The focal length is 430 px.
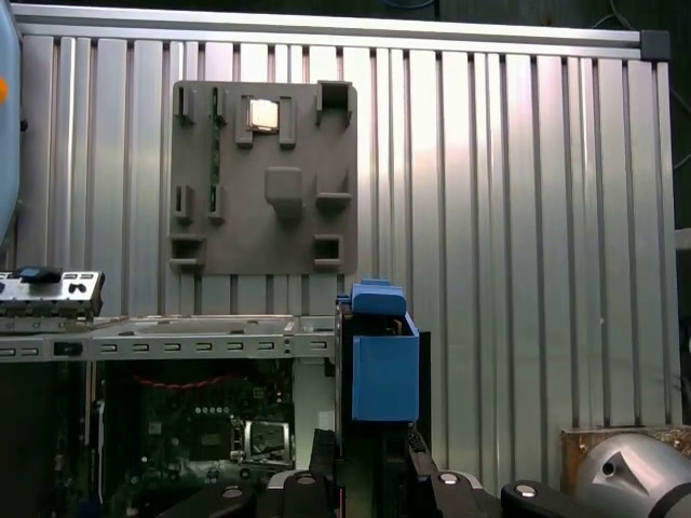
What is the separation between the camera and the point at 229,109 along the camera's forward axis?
47.4 centimetres

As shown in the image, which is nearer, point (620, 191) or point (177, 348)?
point (177, 348)

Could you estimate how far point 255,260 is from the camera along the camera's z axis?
0.47m

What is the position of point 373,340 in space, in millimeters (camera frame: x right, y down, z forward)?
(8, 23, 129)

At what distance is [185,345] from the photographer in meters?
0.30

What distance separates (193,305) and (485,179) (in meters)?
0.36

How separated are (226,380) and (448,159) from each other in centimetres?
35.3

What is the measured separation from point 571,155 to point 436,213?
18.3cm

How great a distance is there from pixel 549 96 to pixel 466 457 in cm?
44.0

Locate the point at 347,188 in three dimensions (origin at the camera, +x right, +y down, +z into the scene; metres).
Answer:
(0.001, -0.084, 0.475)

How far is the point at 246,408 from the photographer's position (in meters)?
0.45

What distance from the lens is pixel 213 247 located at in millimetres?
467

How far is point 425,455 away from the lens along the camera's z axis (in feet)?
0.43

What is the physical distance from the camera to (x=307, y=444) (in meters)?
0.32

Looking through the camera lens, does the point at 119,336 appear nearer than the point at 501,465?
Yes

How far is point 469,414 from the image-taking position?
0.49m

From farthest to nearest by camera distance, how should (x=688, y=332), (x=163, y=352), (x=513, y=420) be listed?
(x=688, y=332), (x=513, y=420), (x=163, y=352)
